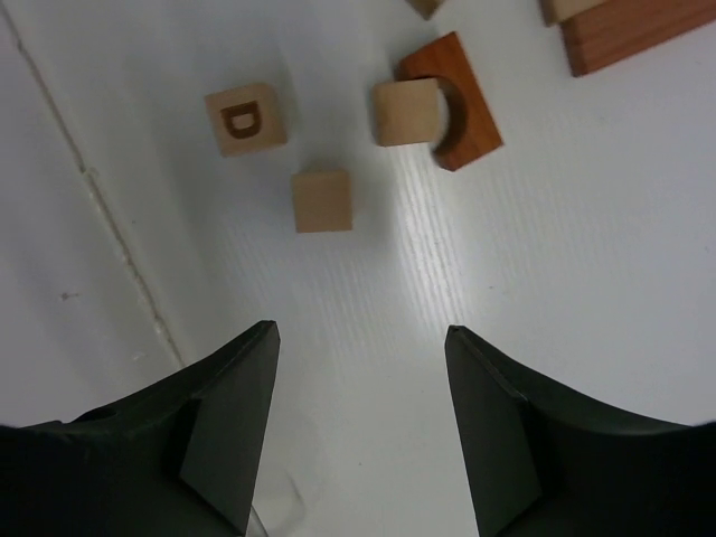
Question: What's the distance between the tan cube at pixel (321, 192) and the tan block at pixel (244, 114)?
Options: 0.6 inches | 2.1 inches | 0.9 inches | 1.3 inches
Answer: 2.1 inches

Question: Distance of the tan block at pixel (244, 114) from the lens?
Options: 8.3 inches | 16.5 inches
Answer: 8.3 inches

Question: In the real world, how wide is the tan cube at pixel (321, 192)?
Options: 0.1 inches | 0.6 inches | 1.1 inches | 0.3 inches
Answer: 1.1 inches

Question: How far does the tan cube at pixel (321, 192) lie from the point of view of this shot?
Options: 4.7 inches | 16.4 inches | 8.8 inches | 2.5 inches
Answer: 8.8 inches

